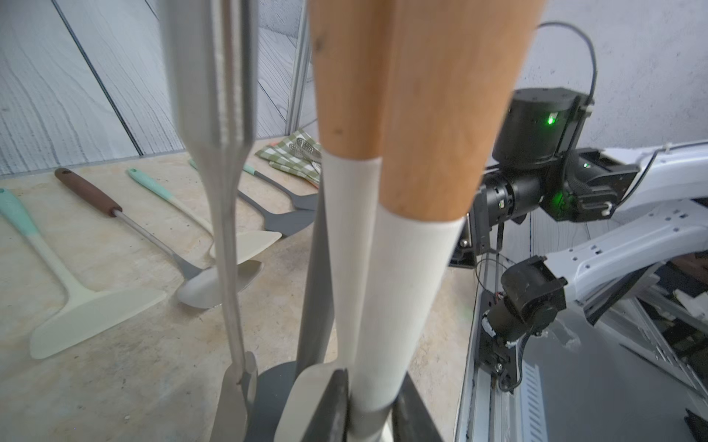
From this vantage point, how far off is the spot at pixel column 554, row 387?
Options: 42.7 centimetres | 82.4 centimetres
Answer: 42.7 centimetres
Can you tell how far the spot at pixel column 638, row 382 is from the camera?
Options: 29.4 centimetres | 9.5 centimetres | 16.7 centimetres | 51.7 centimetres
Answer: 51.7 centimetres
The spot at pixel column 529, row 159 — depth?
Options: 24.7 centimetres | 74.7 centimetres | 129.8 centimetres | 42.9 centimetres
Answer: 24.7 centimetres
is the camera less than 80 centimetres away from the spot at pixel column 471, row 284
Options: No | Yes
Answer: Yes
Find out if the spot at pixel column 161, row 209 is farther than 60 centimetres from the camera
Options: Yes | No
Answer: No
